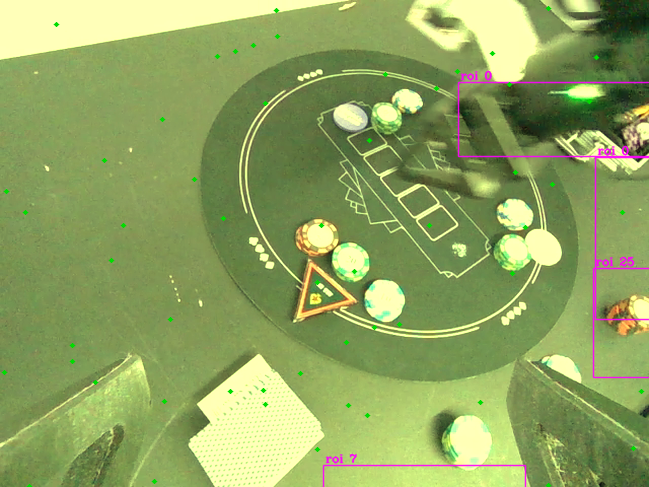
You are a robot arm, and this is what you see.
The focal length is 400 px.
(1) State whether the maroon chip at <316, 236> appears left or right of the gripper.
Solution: Left
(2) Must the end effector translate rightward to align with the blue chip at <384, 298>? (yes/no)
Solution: Yes
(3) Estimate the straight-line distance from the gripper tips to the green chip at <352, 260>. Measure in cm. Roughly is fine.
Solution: 33 cm
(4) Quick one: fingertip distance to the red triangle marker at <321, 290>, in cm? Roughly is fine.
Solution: 31 cm
